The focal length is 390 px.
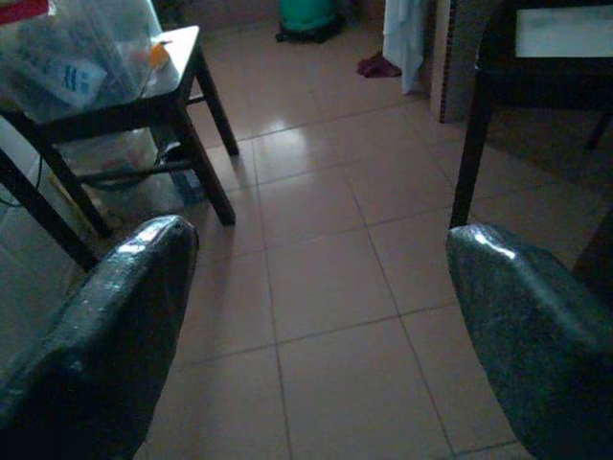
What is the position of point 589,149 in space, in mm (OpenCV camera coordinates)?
(750, -203, 1033)

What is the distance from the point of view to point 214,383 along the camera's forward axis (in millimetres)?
821

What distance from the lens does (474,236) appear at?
0.087 meters

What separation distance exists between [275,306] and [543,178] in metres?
0.752

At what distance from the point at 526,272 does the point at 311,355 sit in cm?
80.0

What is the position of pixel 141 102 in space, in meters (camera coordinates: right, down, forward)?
(-0.345, -0.258, 0.803)

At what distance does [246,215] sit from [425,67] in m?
0.774

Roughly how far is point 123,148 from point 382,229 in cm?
69.4

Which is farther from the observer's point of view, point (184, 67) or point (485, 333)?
point (184, 67)

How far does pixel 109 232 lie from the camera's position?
1110 millimetres

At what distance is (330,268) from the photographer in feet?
3.090

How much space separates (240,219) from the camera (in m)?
1.102

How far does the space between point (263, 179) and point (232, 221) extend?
0.188 meters

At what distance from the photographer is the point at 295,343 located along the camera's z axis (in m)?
0.844

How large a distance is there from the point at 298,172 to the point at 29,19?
0.720m

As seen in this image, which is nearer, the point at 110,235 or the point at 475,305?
the point at 475,305

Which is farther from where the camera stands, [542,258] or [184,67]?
[184,67]

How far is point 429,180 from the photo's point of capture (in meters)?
1.067

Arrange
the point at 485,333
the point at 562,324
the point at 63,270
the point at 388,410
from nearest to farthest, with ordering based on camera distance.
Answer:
the point at 562,324
the point at 485,333
the point at 388,410
the point at 63,270

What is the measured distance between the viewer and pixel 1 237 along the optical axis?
0.856m

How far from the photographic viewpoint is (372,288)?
0.891m

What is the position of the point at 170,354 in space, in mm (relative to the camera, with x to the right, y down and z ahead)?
(-29, 27, 82)

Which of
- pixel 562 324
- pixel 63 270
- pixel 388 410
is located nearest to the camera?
pixel 562 324
